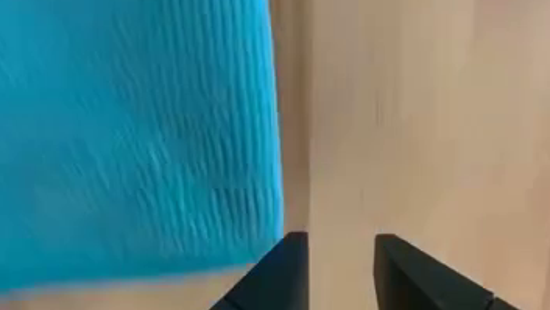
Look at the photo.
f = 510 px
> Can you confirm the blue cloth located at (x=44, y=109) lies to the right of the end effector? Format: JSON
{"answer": false}
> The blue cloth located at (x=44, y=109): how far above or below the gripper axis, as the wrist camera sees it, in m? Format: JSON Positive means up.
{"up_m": 0.029}
